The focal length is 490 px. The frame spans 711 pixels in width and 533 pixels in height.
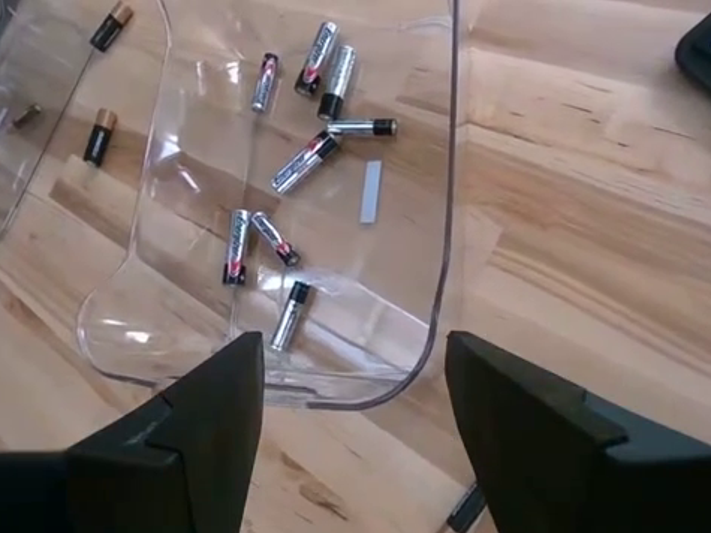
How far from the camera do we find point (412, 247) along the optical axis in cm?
28.9

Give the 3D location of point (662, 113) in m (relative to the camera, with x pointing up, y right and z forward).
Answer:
(0.078, 0.156, 0.262)

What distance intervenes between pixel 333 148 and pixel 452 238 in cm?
9.8

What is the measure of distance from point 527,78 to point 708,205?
4.49 inches

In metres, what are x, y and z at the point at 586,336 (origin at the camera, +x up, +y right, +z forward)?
(-0.034, 0.112, 0.249)

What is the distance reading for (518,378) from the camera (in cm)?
8.2

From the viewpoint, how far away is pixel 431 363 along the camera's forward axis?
0.269 meters

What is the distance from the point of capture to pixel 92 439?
0.196 feet

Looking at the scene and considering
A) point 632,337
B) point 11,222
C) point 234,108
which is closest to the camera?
point 632,337

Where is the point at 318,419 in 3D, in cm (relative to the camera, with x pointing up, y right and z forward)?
(-8.9, -2.2, 28.2)

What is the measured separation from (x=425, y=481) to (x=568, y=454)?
0.208 metres

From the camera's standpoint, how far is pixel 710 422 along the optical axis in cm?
22.6

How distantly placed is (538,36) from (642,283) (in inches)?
6.04

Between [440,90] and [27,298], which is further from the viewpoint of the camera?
[27,298]

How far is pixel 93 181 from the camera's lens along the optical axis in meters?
0.398

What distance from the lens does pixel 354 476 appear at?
268 mm

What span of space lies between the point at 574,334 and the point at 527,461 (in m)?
0.193

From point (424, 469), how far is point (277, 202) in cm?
18.7

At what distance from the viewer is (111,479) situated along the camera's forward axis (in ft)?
0.131

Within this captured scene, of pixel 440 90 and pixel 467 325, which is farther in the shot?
pixel 440 90

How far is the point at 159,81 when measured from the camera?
399 mm

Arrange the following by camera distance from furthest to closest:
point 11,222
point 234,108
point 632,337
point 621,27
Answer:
point 11,222, point 234,108, point 621,27, point 632,337

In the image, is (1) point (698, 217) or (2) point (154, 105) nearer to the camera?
(1) point (698, 217)
